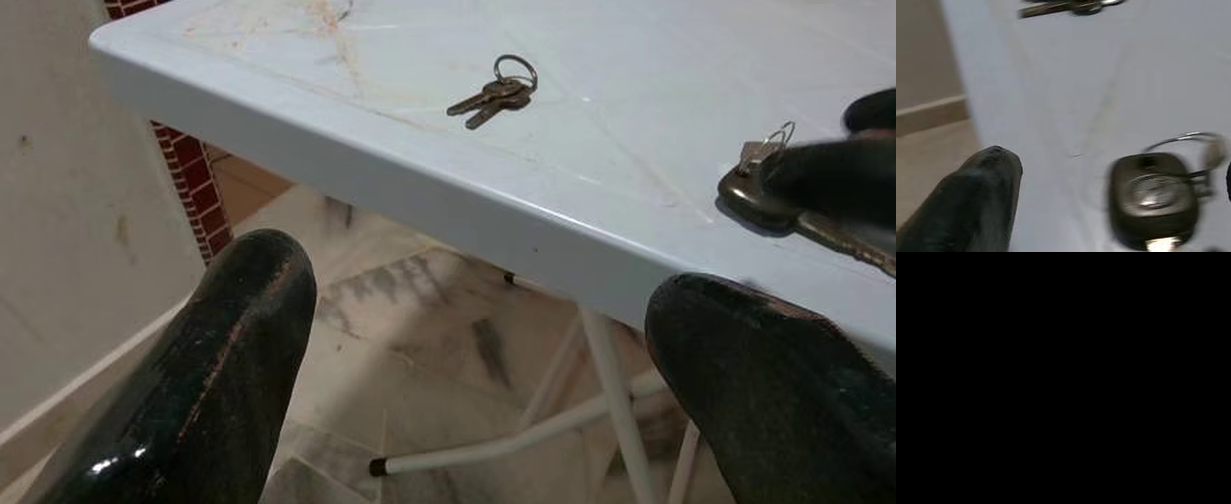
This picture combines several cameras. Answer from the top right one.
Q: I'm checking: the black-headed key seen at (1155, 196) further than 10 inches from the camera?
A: No.
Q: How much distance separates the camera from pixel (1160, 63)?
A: 18.8 centimeters.
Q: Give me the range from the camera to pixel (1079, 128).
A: 16.6 centimeters.
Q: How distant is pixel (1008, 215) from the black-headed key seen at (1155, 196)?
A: 5.8 centimeters.
